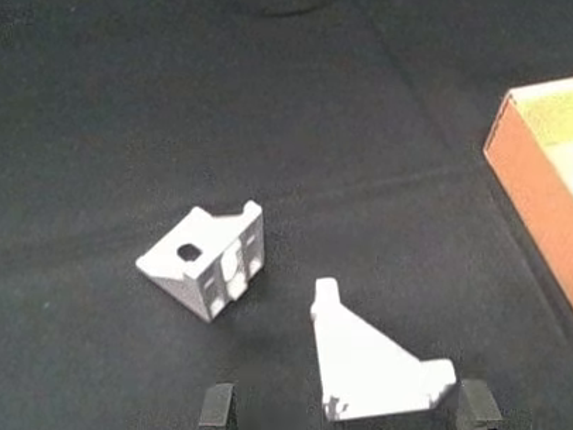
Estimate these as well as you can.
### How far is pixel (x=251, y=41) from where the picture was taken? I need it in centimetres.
I'd estimate 31.0 centimetres.

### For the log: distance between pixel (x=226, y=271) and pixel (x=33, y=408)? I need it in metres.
Somewhere around 0.084 metres.

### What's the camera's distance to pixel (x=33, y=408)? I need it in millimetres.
Roughly 200 millimetres from the viewpoint.

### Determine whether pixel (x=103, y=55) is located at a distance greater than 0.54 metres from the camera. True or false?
False.

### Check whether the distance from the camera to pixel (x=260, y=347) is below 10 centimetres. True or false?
False.

